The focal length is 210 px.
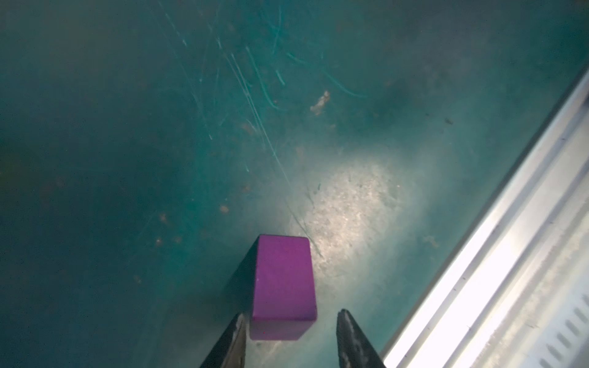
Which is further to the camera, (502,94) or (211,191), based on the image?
(502,94)

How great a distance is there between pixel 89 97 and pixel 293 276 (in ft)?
0.41

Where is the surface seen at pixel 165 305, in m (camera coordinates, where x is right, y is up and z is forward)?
(-0.066, -0.051, 0.109)

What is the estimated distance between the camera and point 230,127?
109 mm

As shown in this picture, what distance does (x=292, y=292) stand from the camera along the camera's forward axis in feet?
0.31

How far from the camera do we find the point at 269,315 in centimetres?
8.6

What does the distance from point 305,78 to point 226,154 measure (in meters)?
0.06

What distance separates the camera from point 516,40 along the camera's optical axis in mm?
133

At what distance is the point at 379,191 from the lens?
12.4cm

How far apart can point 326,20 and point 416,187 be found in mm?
104

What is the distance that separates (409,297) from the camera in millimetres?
132

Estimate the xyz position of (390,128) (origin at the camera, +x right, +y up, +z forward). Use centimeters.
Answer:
(6.0, 4.0, 12.3)

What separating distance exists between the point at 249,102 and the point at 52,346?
151 mm

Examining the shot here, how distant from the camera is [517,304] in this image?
14.5 centimetres

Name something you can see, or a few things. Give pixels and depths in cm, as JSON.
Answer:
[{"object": "metal rail", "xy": [510, 238], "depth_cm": 14.2}, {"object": "purple cube", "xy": [284, 284], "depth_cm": 9.5}]

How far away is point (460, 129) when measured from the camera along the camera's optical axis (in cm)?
13.0

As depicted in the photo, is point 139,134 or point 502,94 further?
point 502,94
